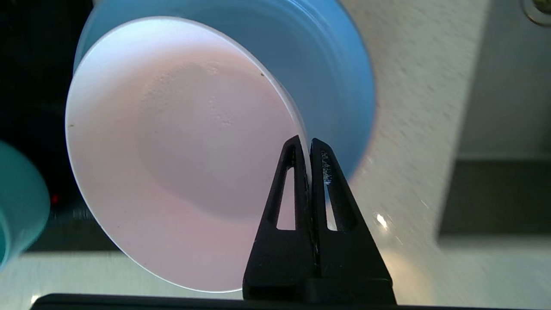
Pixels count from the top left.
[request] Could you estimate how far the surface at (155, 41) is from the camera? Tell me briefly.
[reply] Roughly 14.5 centimeters.
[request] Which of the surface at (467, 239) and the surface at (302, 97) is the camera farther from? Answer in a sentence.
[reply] The surface at (467, 239) is the more distant one.
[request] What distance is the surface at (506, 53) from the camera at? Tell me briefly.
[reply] Somewhere near 22.6 centimeters.
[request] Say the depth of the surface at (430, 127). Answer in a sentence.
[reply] That's 24.1 centimeters.
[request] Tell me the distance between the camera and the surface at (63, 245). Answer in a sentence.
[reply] It's about 25.4 centimeters away.
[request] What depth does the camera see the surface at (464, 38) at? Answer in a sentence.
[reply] The camera is 22.0 centimeters from the surface at (464, 38).
